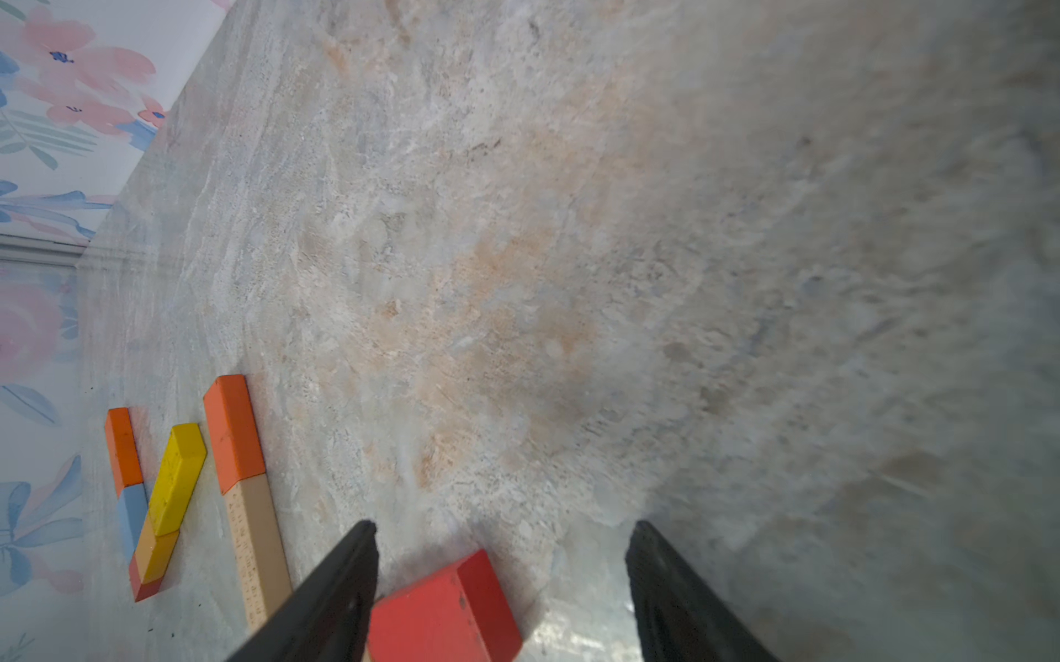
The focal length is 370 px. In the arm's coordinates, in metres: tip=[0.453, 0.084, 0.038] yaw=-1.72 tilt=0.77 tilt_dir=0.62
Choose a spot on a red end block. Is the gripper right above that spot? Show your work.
Red end block: pixel (442, 614)
Where the gripper would land: (551, 510)
Gap right in the picture ≈ -0.032 m
Gap up in the picture ≈ -0.033 m
Picture right, in the arm's axes = (cos(yaw), sin(yaw)) = (cos(-1.72), sin(-1.72)) = (-0.149, -0.989)
Picture up, in the arm's axes = (-sin(yaw), cos(yaw)) = (0.989, -0.149)
Move = gap right × picture right + gap up × picture up = -0.032 × (-0.149, -0.989) + (-0.033) × (0.989, -0.149) = (-0.028, 0.037) m
Goal = tip + move = (0.453, 0.084) + (-0.028, 0.037) = (0.425, 0.121) m
Length of the move = √((-0.028)² + 0.037²) = 0.046 m
Lined up (within 0.02 m)? 0.046 ≥ 0.02, so no
